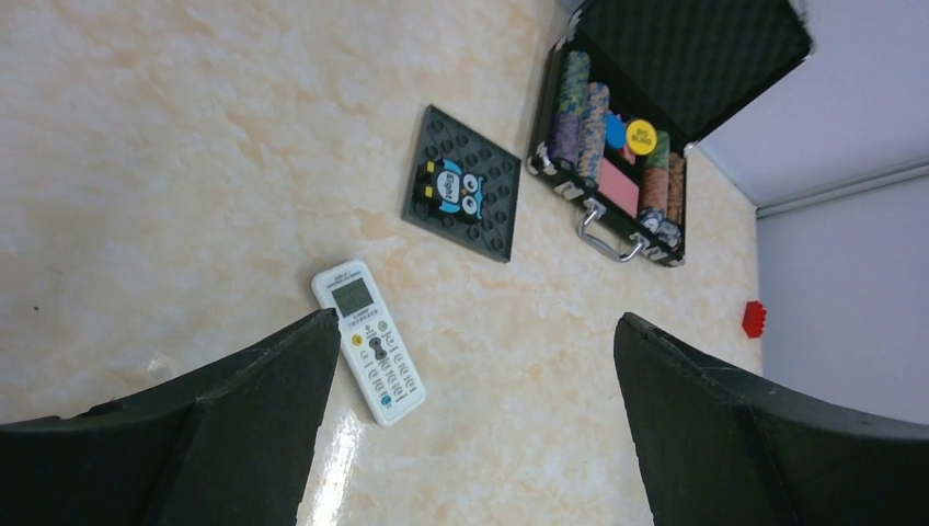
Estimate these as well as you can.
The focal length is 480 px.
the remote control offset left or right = left by 3 inches
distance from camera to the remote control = 15 inches
